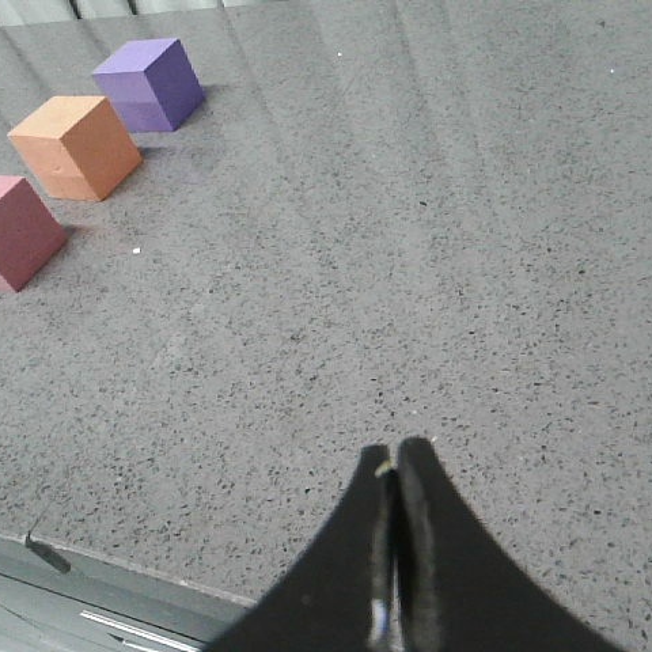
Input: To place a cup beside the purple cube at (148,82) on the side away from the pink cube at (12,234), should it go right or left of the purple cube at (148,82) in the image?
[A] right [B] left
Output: A
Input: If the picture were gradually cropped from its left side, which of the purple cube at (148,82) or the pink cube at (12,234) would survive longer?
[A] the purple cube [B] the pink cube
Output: A
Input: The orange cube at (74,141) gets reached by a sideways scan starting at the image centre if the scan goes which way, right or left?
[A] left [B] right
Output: A
